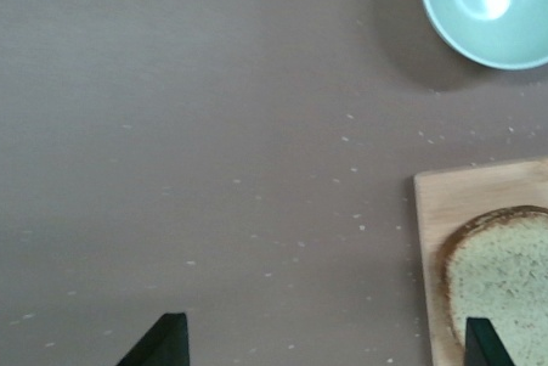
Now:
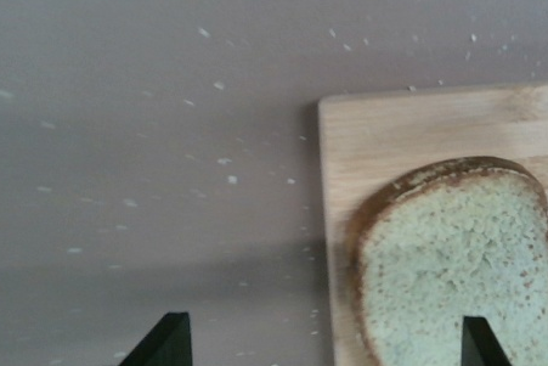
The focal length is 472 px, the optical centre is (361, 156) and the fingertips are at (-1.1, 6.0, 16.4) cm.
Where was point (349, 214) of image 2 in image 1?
[438, 247]
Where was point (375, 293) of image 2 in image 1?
[458, 298]
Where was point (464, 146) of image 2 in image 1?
[511, 199]
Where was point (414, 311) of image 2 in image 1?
[486, 311]
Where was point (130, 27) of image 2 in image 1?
[304, 138]
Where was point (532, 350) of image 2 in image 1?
out of view
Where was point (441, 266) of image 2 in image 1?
[501, 279]
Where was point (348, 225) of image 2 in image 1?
[437, 254]
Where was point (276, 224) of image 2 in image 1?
[390, 256]
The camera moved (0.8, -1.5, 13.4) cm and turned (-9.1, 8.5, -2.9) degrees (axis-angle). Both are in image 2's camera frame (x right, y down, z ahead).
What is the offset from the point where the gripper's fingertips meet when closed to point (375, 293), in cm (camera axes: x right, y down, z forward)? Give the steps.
Same point in image 1: (458, 298)
Lens distortion: small
Without the rotation = (458, 298) rotated by (9.1, -8.5, 2.9) degrees = (379, 220)
Shift in y = 220 - 293 = -73 px
Pixels from centre = 220 - 156 = 64 px
Depth = (focal length * move down - pixels from centre * move ahead) / shift = (472 * (-1.5) - 64 * 13.4) / (-73) = (-708 - 857.6) / (-73) = -1565.6 / (-73) = 21.4 cm
Right of the camera = (x - centre x) * depth / focal length = (375 - 361) * 21.4 / 472 = 0.6 cm
Down from the camera = (y - centre y) * depth / focal length = (293 - 156) * 21.4 / 472 = 6.2 cm
From the fingertips = (right, down, depth) - fingertips = (0.6, 6.2, 21.4) - (-1.1, 6.0, 16.4) = (1.7, 0.2, 5.0) cm
Would the fingertips close on that exact spot? no
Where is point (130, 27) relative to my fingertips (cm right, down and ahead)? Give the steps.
Same point in image 1: (304, 138)
Lens distortion: small
Without the rotation = (304, 138) rotated by (9.1, -8.5, 2.9) degrees = (232, 55)
Shift in x = 232 - 130 = 102 px
Pixels from centre = 232 - 361 = -129 px
Depth = (focal length * move right - pixels from centre * move ahead) / shift = (472 * 0.8 - (-129) * 13.4) / 102 = (377.6 - (-1728.6)) / 102 = 2106.2 / 102 = 20.6 cm
Right of the camera = (x - centre x) * depth / focal length = (130 - 361) * 20.6 / 472 = -10.1 cm
Down from the camera = (y - centre y) * depth / focal length = (27 - 156) * 20.6 / 472 = -5.6 cm
From the fingertips = (right, down, depth) - fingertips = (-10.1, -5.6, 20.6) - (-1.1, 6.0, 16.4) = (-9.0, -11.6, 4.2) cm
Would the fingertips close on that exact spot? no
